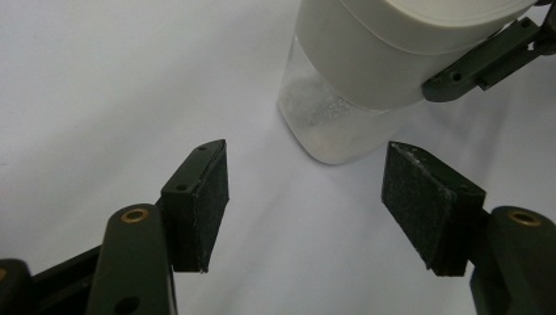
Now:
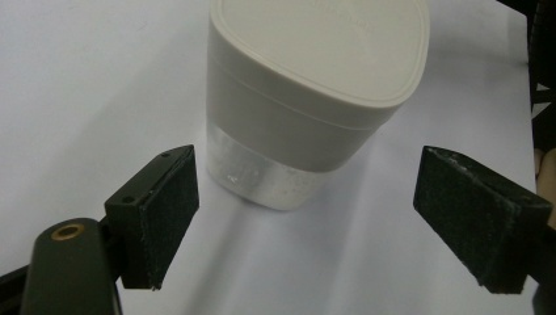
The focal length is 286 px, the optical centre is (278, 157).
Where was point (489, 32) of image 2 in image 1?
out of view
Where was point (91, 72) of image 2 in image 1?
[186, 16]
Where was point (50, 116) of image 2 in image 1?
[151, 44]
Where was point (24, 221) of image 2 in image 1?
[124, 117]
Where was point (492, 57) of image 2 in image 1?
out of view
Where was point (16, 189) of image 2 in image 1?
[121, 93]
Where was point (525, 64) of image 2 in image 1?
out of view
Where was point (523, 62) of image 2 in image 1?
out of view
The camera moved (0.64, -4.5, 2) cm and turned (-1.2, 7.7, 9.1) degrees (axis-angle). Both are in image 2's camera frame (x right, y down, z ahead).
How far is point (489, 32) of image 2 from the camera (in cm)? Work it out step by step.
Same point in image 1: out of view, so can't triangulate
Estimated depth ≈ 30.0 cm
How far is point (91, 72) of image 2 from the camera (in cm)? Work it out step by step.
Same point in image 1: (186, 16)
Lens distortion: small
With the camera's turn undone = (186, 16) rotated by (1.2, -7.7, -9.1) degrees = (116, 20)
Disparity in y = 20 - 72 = -52 px
Pixels from centre = 20 - 157 = -137 px
Depth = (focal length × move down - pixels from centre × move ahead) / disparity = (286 × (-4.5) - (-137) × 2) / (-52) = (-1287 - (-274)) / (-52) = -1013 / (-52) = 19.5 cm
